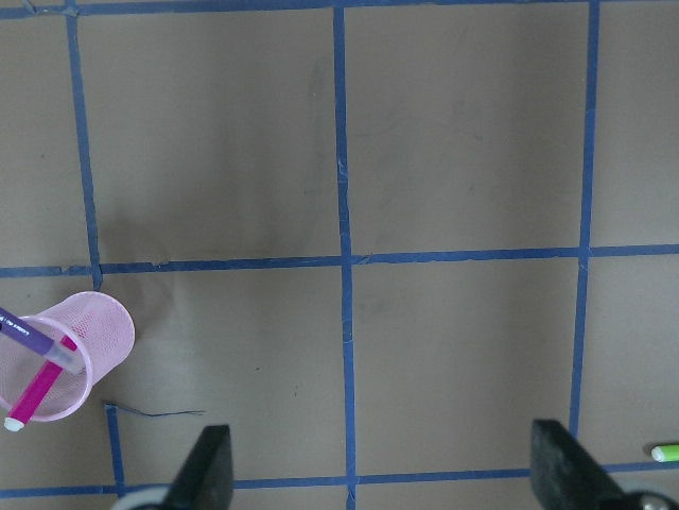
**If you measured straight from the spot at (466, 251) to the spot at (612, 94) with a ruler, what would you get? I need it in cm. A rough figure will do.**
20

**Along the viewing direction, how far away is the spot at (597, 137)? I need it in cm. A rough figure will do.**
47

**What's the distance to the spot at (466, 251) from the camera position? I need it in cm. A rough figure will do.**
49

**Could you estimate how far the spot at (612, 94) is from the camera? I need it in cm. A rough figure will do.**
47

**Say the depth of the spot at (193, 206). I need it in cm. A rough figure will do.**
48

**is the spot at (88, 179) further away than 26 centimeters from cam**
yes

